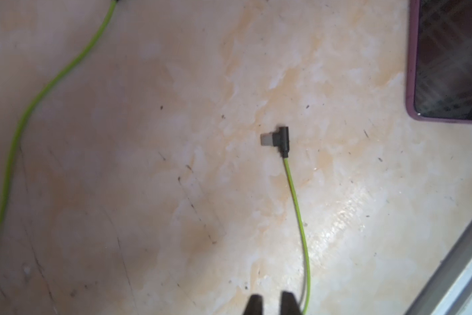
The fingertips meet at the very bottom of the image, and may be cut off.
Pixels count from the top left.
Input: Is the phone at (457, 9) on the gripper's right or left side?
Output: Right, no doubt.
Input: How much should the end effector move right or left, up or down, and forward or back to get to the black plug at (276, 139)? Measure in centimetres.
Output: Shift 0.5 cm to the right, 3.6 cm up and 10.1 cm forward.
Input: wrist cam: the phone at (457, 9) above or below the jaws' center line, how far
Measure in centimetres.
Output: Roughly 11.8 cm up.
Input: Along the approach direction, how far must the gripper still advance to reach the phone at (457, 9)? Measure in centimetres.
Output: 14.6 cm more.
